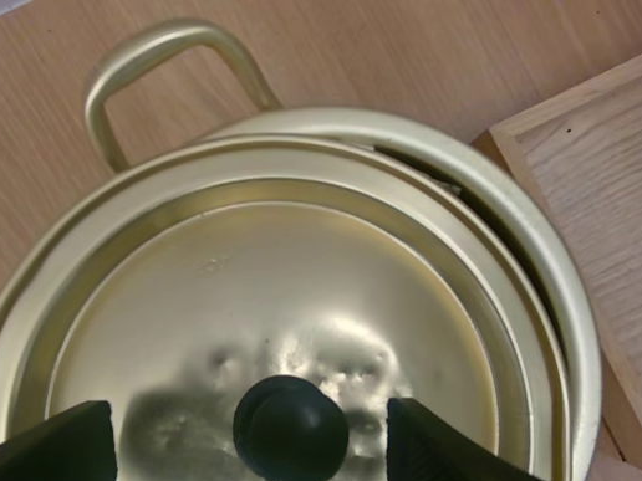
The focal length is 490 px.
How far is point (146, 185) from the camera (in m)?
0.142
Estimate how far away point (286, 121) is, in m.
0.150
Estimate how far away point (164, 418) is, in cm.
14.1
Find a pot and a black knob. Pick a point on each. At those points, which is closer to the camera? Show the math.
Pot: pixel (340, 249), depth ≈ 15.0 cm
Black knob: pixel (290, 429), depth ≈ 11.7 cm
Comparison: 11.7 < 15.0
Closer: black knob
